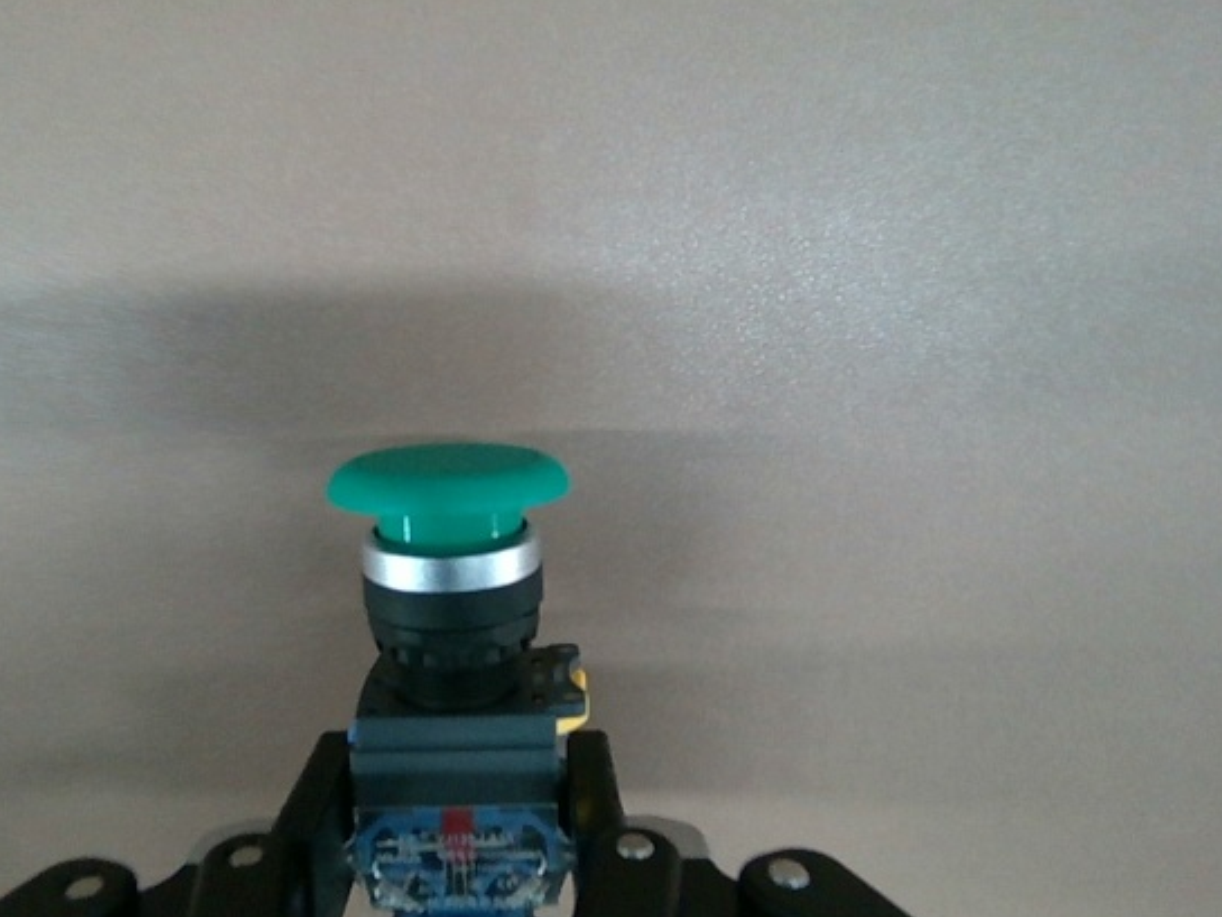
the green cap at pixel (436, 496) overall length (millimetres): 36
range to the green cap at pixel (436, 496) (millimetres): 131
